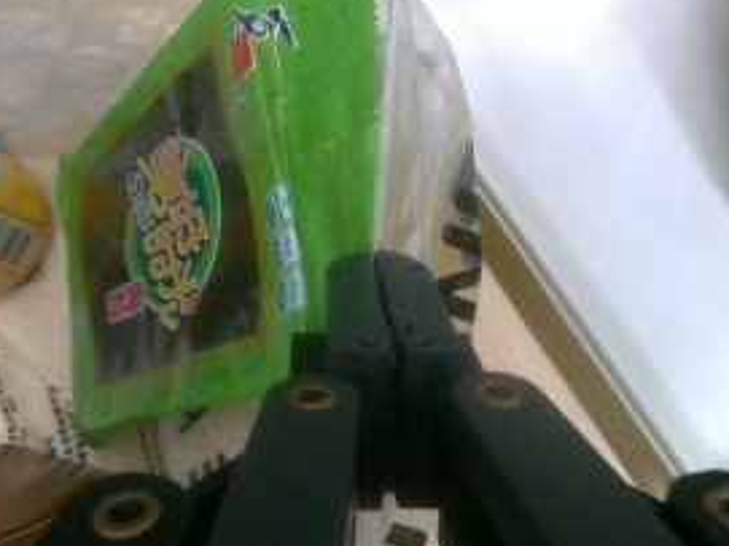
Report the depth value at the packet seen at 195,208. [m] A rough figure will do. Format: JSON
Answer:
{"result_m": 0.16}
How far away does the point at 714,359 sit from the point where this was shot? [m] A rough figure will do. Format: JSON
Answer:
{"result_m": 0.21}
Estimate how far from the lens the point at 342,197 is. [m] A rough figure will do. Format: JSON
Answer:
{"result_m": 0.11}
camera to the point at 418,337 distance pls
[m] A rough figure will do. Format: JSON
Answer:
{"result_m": 0.08}
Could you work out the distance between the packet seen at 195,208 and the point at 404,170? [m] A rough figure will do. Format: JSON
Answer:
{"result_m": 0.06}
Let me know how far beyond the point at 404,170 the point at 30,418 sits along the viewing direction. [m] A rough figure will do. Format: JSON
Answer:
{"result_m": 0.08}
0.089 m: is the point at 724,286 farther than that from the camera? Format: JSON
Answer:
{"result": true}
